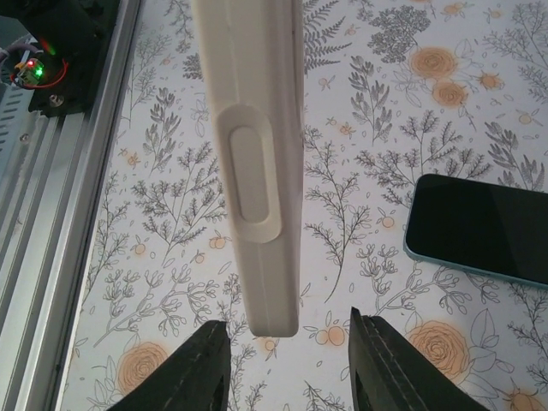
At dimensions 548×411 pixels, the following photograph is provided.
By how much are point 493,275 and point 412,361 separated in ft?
0.709

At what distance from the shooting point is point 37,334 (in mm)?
292

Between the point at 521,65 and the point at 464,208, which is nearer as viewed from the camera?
the point at 464,208

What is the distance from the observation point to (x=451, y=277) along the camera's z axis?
252mm

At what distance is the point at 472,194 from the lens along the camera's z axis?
0.268 meters

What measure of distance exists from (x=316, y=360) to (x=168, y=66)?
33.9 centimetres

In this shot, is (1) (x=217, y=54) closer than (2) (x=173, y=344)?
Yes

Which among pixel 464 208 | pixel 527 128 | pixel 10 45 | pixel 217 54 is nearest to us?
pixel 217 54

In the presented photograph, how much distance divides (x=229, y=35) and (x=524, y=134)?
1.051 ft

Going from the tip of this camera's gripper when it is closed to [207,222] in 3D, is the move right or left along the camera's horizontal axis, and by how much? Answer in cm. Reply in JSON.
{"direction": "left", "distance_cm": 6.1}

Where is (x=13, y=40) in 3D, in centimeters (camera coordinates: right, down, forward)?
(-34.0, -21.5, 49.1)

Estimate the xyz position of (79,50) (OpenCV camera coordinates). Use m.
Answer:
(-0.219, -0.174, 0.421)

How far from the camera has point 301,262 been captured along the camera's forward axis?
279mm

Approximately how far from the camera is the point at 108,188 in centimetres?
34.9

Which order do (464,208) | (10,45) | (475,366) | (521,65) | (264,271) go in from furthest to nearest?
(10,45), (521,65), (464,208), (475,366), (264,271)

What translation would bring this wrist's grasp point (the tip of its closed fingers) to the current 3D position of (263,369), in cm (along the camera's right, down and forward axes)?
(-1.3, 7.7, 15.5)

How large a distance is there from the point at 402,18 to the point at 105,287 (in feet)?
1.257

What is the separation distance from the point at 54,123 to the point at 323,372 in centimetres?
36.8

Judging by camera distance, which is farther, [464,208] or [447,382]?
[464,208]

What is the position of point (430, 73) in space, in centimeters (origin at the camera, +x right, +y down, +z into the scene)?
(14.6, -12.4, 33.7)

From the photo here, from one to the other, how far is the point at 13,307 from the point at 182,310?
14.7cm

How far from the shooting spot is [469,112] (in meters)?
0.310

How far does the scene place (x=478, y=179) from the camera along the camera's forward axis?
281 mm

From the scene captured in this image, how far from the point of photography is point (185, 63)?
0.408 m

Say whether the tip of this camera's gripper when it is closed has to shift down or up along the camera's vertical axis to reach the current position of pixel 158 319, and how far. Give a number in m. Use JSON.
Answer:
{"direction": "down", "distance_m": 0.052}

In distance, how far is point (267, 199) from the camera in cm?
6.7

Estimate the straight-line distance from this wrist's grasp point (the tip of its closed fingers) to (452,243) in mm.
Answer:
201
